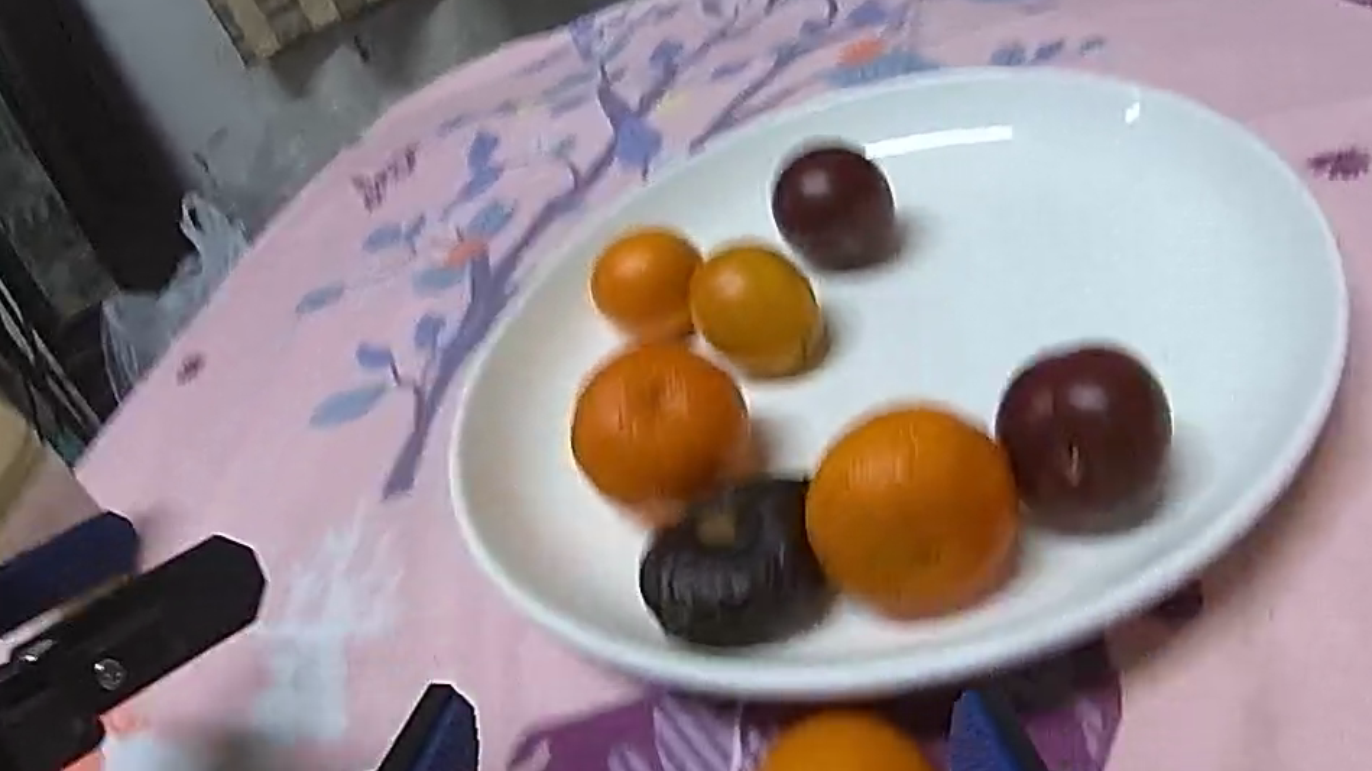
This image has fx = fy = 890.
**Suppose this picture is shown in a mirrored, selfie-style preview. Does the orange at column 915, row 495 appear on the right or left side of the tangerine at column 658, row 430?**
left

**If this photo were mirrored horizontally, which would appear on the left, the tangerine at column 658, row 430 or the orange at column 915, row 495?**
the orange

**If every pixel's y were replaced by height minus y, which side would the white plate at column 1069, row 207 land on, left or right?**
right

